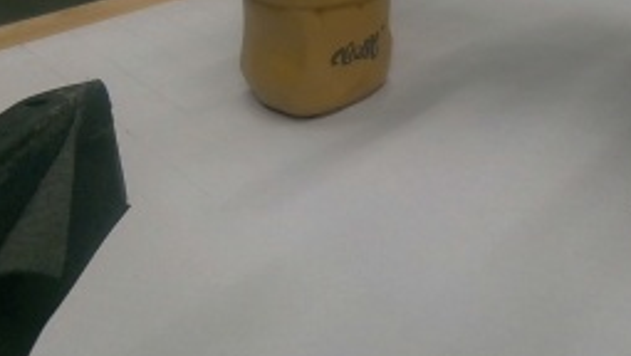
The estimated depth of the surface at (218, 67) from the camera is 33.5 cm.
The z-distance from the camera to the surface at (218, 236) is 21.9 cm.
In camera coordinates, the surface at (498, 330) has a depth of 17.8 cm.
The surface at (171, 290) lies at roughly 19.9 cm from the camera.
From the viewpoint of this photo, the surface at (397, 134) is 26.9 cm away.
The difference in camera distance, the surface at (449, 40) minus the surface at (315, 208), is 12.6 cm.
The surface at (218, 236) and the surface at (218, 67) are 14.9 cm apart.
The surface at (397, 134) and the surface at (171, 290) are 13.1 cm apart.
